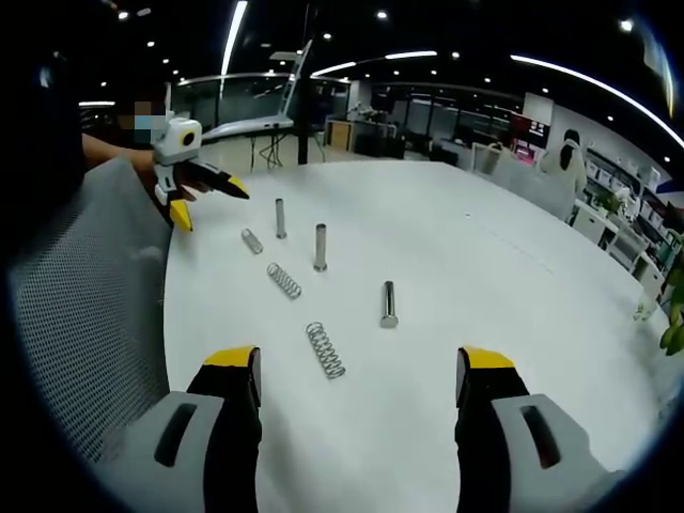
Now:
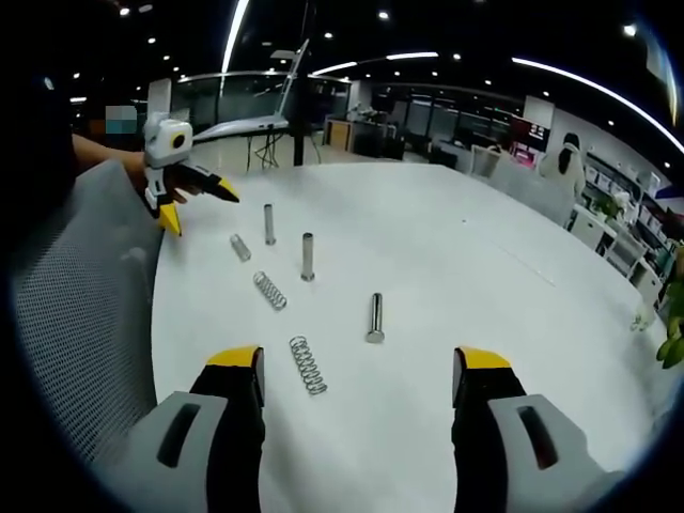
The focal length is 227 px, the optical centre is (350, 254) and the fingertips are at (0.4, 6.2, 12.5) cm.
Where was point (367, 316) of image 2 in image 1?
[381, 302]
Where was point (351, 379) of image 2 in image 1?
[366, 365]
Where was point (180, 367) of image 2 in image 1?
[192, 359]
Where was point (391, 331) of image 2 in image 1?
[403, 317]
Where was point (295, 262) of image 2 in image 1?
[307, 254]
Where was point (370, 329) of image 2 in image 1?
[384, 315]
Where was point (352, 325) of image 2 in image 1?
[366, 311]
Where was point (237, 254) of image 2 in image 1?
[249, 248]
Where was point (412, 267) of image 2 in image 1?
[419, 258]
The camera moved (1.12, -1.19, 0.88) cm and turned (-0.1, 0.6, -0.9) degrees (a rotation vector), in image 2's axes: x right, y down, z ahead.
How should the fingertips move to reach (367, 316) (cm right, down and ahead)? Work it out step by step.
Same point in image 1: (381, 302)
Lens distortion: small
With the camera's turn undone = (381, 302) rotated by (0.1, -0.6, 0.9) degrees = (378, 302)
Shift in y = 302 − 316 = -14 px
Pixels from centre = 302 − 254 = 48 px
Depth = (focal length × move down − pixels from centre × move ahead) ÷ shift = (227 × (-1.19) − 48 × 0.88) ÷ (-14) = (-270.13 − 42.24) ÷ (-14) = -312.37 ÷ (-14) = 22.3 cm
Right of the camera ≈ 1.7 cm
Down from the camera ≈ 6.3 cm
Offset = (right, down, depth) − fingertips = (1.7, 6.3, 22.3) − (0.4, 6.2, 12.5) = (1.3, 0.1, 9.8) cm
Would the fingertips close on that exact spot? no
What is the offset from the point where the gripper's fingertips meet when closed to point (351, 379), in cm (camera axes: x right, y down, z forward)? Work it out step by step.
Same point in image 1: (366, 365)
Lens distortion: too large to triangulate
Depth ≈ 17.0 cm
Right of the camera ≈ 0.0 cm
Down from the camera ≈ 10.6 cm
Offset = (right, down, depth) − fingertips = (0.0, 10.6, 17.0) − (0.4, 6.2, 12.5) = (-0.4, 4.4, 4.5) cm
Would the fingertips close on that exact spot? no
